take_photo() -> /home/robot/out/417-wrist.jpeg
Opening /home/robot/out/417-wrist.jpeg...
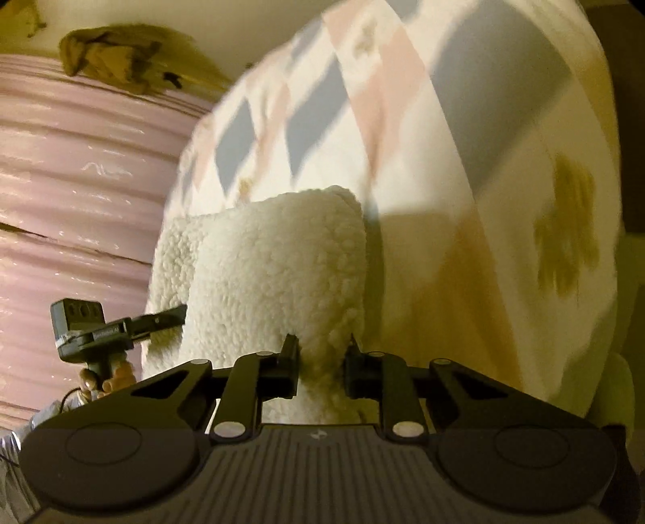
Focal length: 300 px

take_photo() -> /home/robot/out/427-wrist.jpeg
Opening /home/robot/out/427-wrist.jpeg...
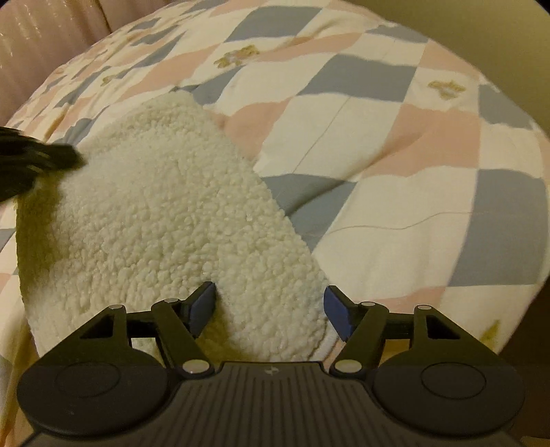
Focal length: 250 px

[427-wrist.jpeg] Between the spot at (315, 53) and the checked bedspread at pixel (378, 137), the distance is 209 mm.
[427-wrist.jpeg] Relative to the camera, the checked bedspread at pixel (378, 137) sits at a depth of 248 mm.
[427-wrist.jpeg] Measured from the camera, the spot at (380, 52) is 332 mm away.
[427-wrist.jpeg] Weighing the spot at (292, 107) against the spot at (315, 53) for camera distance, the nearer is the spot at (292, 107).
